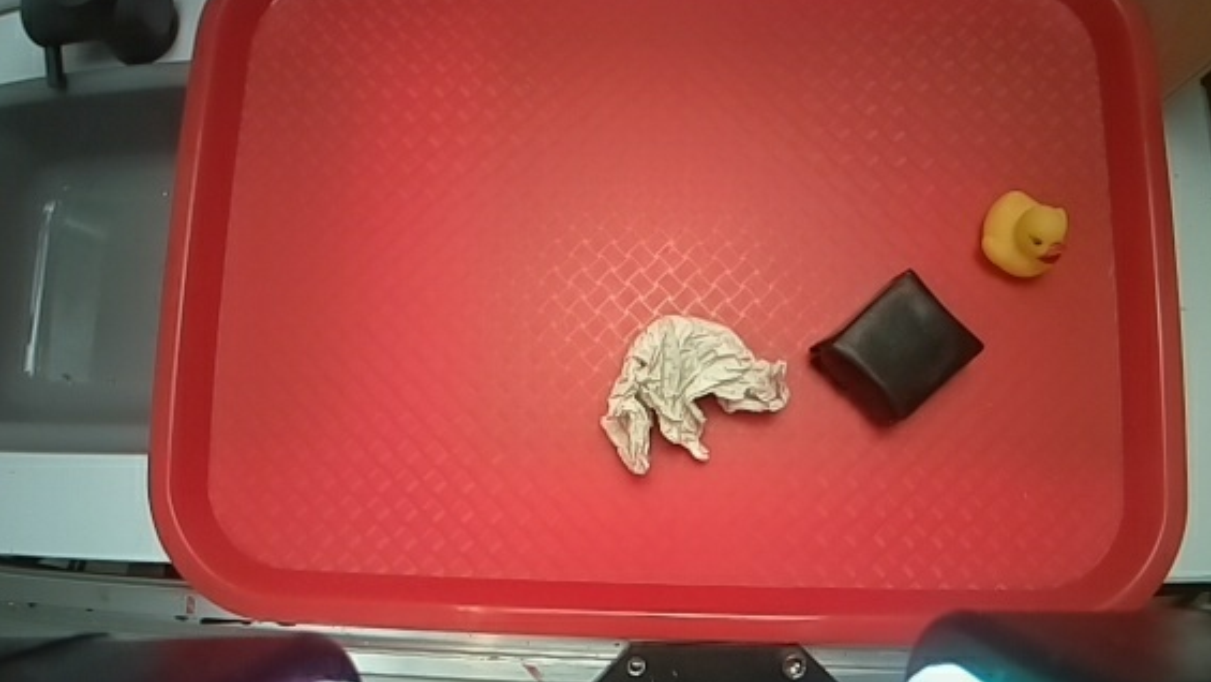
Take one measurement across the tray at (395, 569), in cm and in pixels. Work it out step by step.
Real span ≈ 46.7 cm
Edge pixels: (167, 256), (1178, 290)
Span in pixels = √((1178 − 167)² + (290 − 256)²) = 1012 px
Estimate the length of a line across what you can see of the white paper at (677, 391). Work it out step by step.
Real span ≈ 7.2 cm
Edge pixels: (611, 438), (745, 345)
Span in pixels = √((745 − 611)² + (438 − 345)²) = 163 px
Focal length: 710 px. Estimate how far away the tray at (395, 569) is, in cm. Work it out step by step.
Depth = focal length × real span / span in pixels = 710 × 46.7 / 1012 = 32.8 cm
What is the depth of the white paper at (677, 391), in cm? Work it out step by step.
Depth = focal length × real span / span in pixels = 710 × 7.2 / 163 = 31.4 cm
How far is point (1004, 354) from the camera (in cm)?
31.9
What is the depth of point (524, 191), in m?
0.332
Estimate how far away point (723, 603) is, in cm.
29.8
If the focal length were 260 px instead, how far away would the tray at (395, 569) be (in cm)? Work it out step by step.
Depth = focal length × real span / span in pixels = 260 × 46.7 / 1012 = 12.0 cm
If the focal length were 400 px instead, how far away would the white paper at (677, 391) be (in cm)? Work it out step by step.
Depth = focal length × real span / span in pixels = 400 × 7.2 / 163 = 17.7 cm
